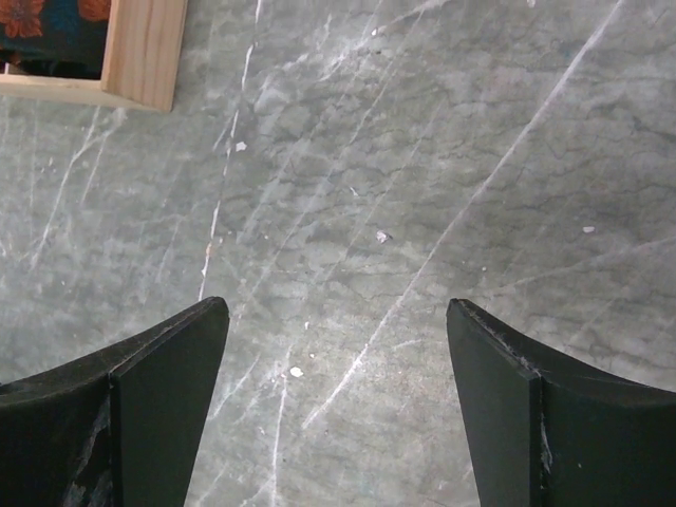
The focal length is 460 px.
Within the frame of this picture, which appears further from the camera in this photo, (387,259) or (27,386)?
(387,259)

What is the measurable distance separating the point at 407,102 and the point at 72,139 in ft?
0.939

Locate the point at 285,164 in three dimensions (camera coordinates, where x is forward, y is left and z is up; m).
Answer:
(0.272, 0.031, 0.053)

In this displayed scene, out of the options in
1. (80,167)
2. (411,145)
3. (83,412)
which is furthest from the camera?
(80,167)

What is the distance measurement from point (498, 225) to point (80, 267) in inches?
12.66

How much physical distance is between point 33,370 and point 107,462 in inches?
15.67

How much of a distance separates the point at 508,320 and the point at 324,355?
0.103 meters

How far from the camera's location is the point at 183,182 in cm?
31.3

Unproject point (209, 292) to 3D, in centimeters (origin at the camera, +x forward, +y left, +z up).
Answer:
(30.2, 8.3, -2.5)

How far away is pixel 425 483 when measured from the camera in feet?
0.758

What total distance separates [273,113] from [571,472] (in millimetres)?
253

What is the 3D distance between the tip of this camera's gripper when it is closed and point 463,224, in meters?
0.100

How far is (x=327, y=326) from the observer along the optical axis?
0.848 ft

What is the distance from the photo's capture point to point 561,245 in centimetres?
20.0

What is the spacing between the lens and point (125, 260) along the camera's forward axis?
1.125ft

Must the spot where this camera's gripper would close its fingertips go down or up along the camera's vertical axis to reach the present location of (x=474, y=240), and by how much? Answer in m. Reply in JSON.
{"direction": "up", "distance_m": 0.024}

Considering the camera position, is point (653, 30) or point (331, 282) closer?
point (653, 30)

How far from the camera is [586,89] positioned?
195 mm

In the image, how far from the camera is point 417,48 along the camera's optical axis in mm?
232

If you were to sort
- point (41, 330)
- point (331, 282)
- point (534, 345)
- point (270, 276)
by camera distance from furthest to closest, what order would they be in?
point (41, 330)
point (270, 276)
point (331, 282)
point (534, 345)

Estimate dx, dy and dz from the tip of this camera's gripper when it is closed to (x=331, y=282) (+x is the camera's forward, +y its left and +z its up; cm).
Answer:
(10.8, 0.3, 0.2)

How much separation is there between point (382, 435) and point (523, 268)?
11.4 cm

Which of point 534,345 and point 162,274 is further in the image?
point 162,274

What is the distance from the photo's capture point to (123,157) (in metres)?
0.344

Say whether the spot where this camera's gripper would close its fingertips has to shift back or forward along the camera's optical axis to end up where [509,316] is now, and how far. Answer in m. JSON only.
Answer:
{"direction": "forward", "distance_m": 0.061}

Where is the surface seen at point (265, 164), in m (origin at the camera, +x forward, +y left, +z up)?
(0.280, 0.044, 0.054)

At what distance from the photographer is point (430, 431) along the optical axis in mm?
230
